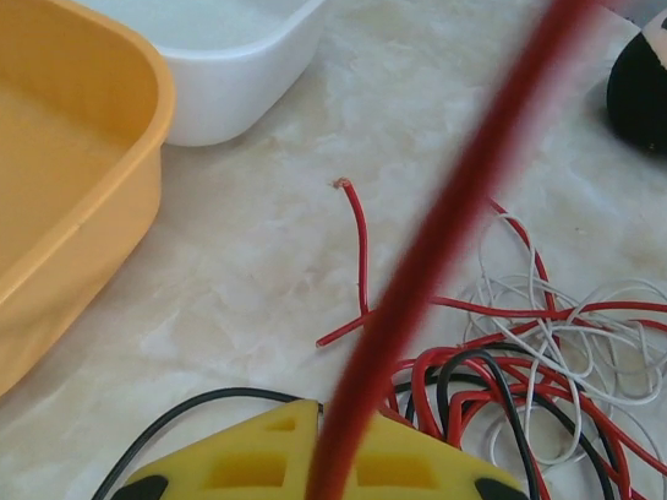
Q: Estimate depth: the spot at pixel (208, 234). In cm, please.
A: 21.9
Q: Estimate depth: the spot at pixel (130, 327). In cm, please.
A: 18.7
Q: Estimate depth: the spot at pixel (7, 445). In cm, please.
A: 15.5
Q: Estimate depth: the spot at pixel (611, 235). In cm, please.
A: 27.6
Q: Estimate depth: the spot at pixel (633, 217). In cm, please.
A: 28.9
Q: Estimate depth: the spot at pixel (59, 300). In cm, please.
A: 14.9
